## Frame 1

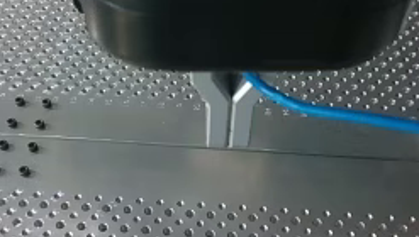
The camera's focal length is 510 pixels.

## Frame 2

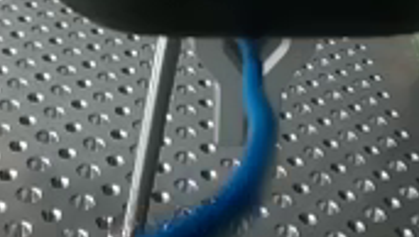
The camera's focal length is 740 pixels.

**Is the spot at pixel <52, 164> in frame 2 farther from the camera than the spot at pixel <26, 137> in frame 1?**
nope

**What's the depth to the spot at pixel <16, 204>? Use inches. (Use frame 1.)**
19.2 inches

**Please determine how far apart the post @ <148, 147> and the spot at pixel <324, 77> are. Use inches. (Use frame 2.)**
7.8 inches

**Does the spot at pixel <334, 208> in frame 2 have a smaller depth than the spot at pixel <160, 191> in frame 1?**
yep

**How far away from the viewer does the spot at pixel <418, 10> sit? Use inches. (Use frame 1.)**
27.7 inches

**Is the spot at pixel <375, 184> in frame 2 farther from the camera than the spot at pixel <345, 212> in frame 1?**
nope

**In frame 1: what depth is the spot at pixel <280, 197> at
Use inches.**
20.0 inches

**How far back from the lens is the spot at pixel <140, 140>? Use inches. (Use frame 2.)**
9.5 inches

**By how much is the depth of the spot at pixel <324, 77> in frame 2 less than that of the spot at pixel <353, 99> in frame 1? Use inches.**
7.0 inches

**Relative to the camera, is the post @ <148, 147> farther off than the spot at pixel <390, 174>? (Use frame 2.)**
nope

